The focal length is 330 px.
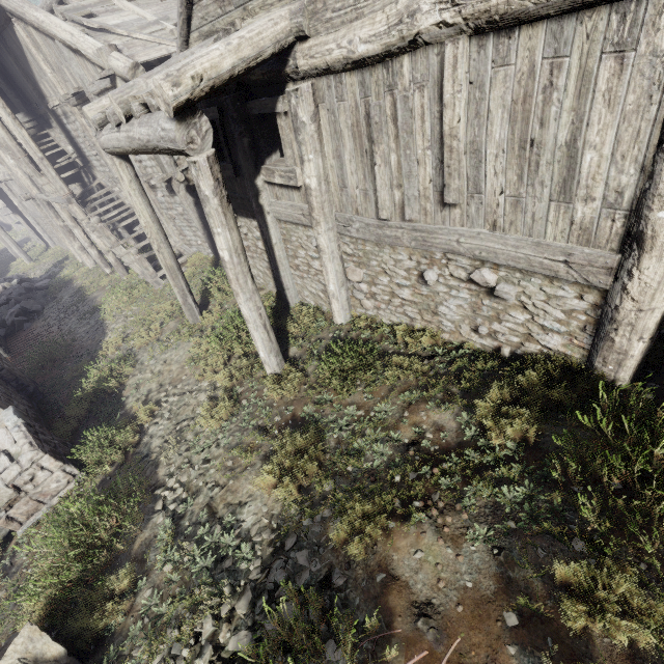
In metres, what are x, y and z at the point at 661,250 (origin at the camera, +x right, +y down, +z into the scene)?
(3.08, -0.76, 3.11)

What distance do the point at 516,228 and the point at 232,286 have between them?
14.3 ft

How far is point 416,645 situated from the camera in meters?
2.78

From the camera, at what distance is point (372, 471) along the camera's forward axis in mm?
4441

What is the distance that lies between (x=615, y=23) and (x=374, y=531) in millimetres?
5076

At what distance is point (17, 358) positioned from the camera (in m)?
13.7

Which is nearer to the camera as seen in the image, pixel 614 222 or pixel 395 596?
pixel 395 596

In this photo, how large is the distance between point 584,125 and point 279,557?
18.4 feet

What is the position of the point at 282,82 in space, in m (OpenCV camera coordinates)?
(-0.83, -4.19, 5.57)

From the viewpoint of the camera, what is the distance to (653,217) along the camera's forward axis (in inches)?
120

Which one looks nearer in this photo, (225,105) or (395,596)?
(395,596)

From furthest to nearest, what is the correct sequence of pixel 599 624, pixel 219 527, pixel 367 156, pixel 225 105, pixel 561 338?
pixel 225 105, pixel 367 156, pixel 219 527, pixel 561 338, pixel 599 624

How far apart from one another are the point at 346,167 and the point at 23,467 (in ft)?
26.4

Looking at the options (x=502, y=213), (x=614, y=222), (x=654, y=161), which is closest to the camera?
(x=654, y=161)

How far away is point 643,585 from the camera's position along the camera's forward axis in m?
2.56

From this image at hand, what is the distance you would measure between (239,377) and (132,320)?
24.1ft

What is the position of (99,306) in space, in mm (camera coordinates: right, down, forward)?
(-10167, -1110, 14492)

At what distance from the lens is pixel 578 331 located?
4199 mm

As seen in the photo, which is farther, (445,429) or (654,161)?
(445,429)

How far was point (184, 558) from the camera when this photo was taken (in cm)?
452

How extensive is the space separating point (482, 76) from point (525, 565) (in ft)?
15.7

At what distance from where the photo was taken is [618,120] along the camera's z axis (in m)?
2.92

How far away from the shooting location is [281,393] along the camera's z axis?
6.31 m
